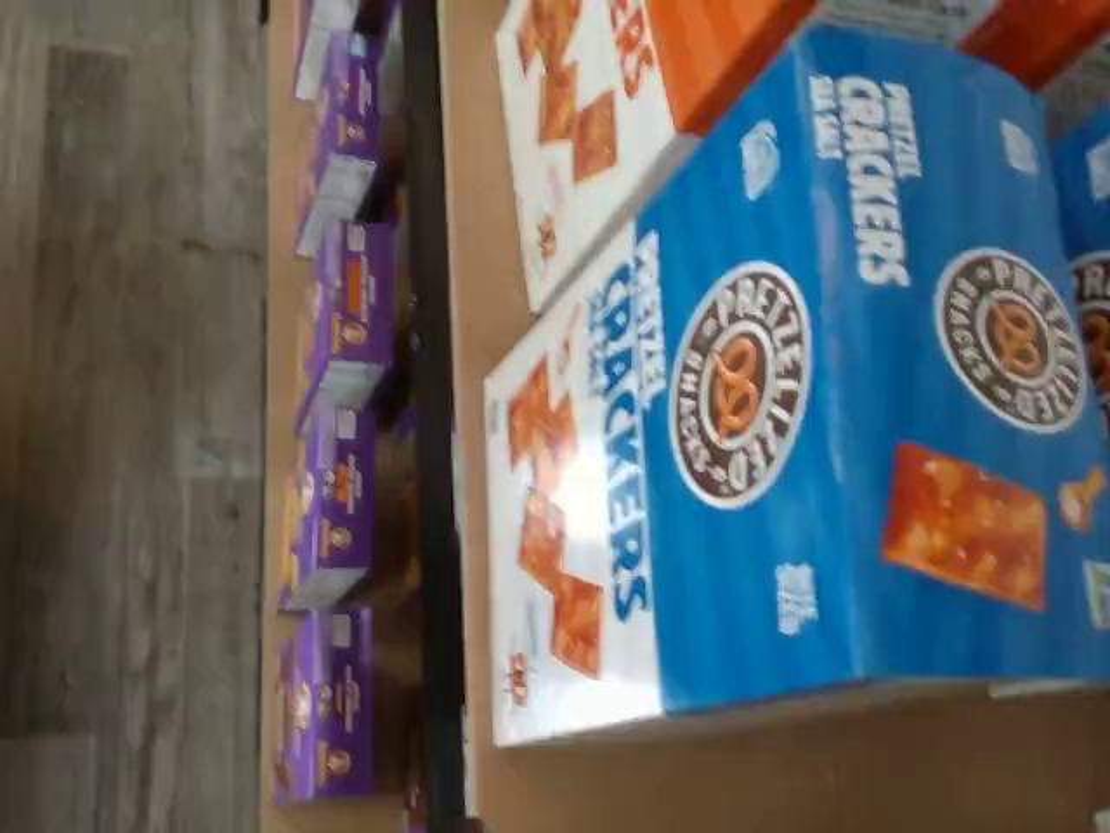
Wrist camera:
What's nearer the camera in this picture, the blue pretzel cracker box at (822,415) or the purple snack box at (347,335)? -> blue pretzel cracker box
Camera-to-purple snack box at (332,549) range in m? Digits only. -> 0.824
